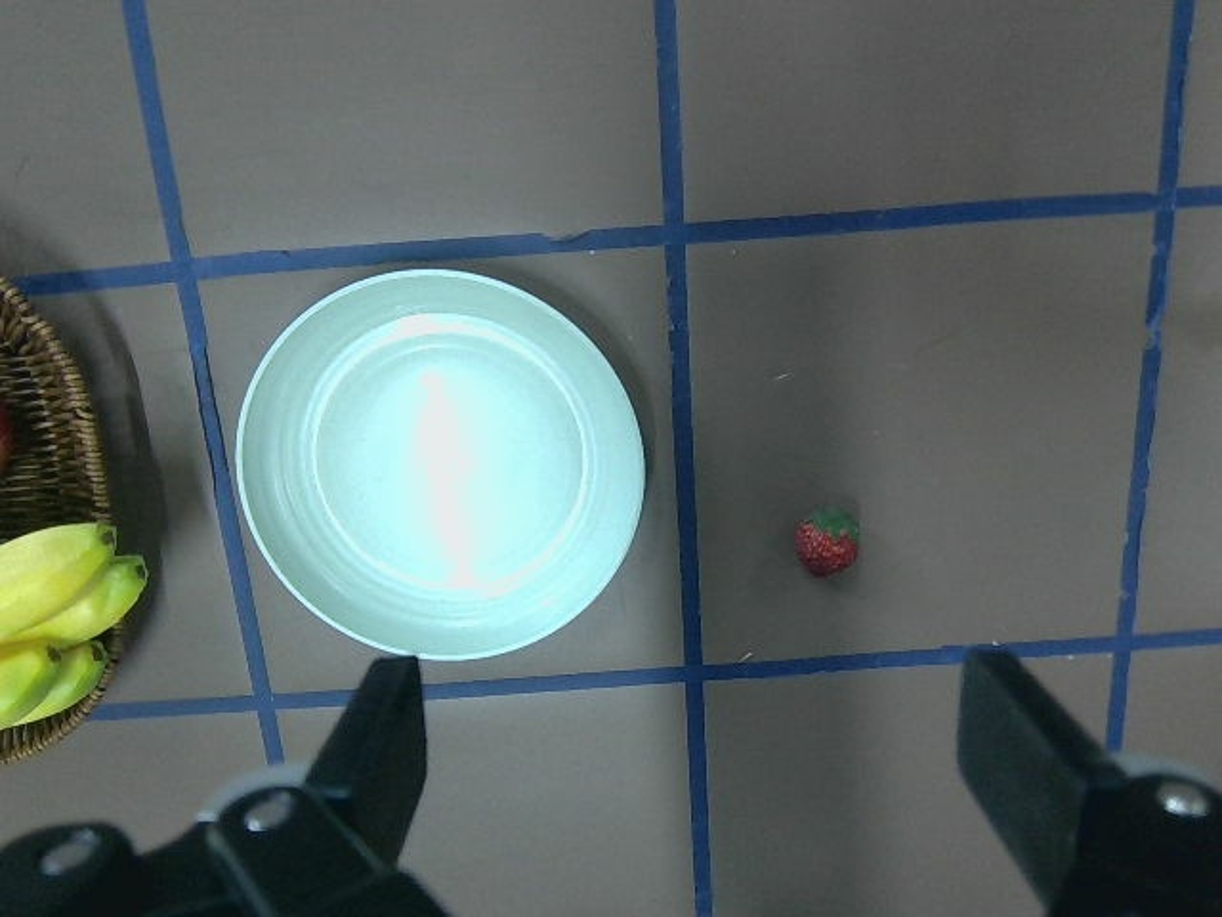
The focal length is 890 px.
The estimated width of the plate is 0.196 m.
The physical width of the small red strawberry at (825, 539) comes out to 0.030 m.
